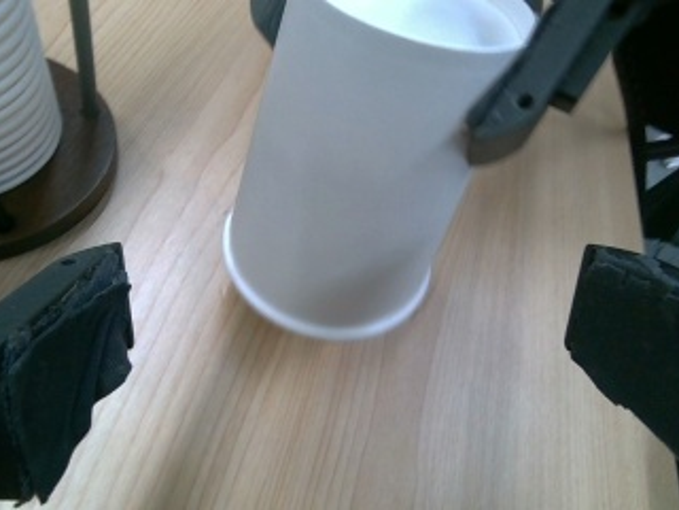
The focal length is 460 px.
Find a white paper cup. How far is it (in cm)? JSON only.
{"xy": [385, 69], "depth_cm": 9.2}
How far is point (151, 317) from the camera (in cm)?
17.5
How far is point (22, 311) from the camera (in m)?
0.06
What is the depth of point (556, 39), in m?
0.09
